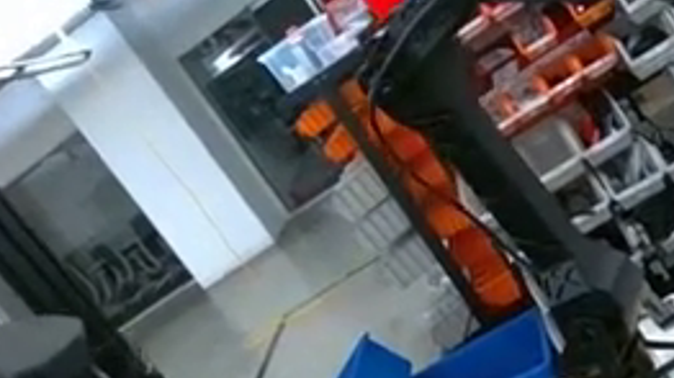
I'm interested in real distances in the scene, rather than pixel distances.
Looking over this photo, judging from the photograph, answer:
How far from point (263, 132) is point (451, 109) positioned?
4.920 meters

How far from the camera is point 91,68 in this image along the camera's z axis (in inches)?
220.04

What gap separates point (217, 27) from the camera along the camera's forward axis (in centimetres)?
545.4

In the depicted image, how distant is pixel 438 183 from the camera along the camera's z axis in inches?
108.57

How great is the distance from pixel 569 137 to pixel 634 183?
0.233m

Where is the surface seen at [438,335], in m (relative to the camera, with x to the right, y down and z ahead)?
(0.381, 0.546, 3.014)

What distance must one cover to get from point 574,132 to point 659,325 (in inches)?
61.70

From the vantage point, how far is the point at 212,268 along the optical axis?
5715 mm

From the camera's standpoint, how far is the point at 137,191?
567.0cm

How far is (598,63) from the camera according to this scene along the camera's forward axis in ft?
7.281

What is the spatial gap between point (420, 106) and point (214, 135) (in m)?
5.004

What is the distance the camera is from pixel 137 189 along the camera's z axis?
5.663 metres

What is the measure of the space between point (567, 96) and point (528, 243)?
65.70 inches

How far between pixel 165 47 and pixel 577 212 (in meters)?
3.773

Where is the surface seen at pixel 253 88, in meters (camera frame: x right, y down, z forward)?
(-0.524, -0.630, 5.492)

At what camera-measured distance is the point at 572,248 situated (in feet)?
2.151

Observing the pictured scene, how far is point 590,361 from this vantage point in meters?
0.670

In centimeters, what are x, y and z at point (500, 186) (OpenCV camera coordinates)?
(13.1, -0.1, 65.4)
